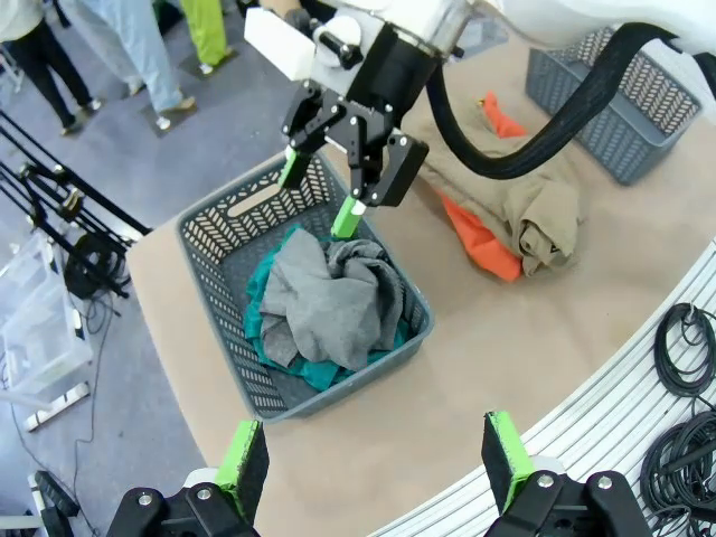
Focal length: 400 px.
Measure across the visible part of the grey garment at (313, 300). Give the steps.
Physical size ≈ 17.7 cm
Endpoints: (265, 293), (400, 315)
Size in pixels = √((400 - 265)² + (315 - 293)²) = 137 px
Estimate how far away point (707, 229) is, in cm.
54.6
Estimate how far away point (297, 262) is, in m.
0.46
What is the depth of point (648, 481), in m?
0.53
